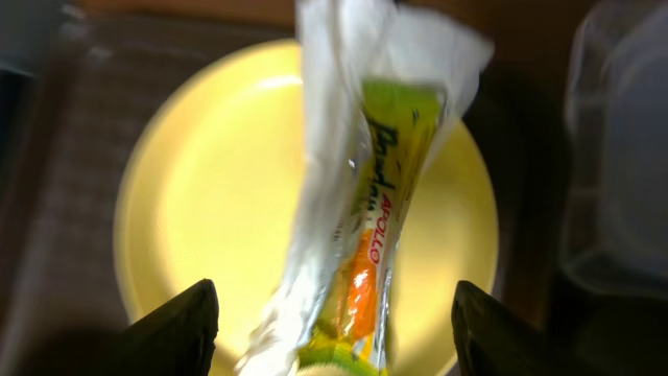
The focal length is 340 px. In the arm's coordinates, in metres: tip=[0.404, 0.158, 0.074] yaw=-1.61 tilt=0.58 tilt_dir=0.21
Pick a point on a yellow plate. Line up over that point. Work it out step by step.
Yellow plate: pixel (212, 181)
Where the gripper would land: (352, 279)
Offset right in the picture ≈ -0.081 m
Offset up in the picture ≈ 0.050 m
Picture right, in the arm's axes = (cos(yaw), sin(yaw)) = (cos(-1.61), sin(-1.61)) = (-0.039, -0.999)
Picture up, in the arm's axes = (-sin(yaw), cos(yaw)) = (0.999, -0.039)
Move = offset right × picture right + offset up × picture up = -0.081 × (-0.039, -0.999) + 0.050 × (0.999, -0.039) = (0.053, 0.079) m
Goal = tip + move = (0.404, 0.158) + (0.053, 0.079) = (0.457, 0.237) m
Length of the move = √(0.053² + 0.079²) = 0.095 m
Lined up to begin with (within 0.02 m)? 0.095 ≥ 0.02, so no
